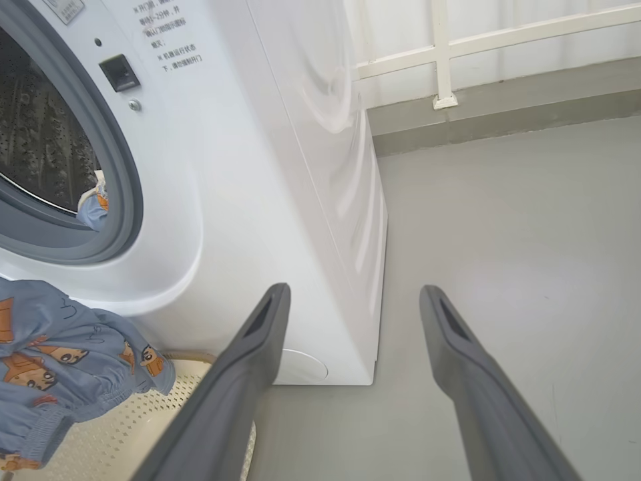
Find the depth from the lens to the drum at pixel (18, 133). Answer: Somewhere near 19.3 in.
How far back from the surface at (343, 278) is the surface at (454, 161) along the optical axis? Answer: I'd say 19.6 in.
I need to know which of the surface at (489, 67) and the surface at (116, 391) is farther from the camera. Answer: The surface at (489, 67).
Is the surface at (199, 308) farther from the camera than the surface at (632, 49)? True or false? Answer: False
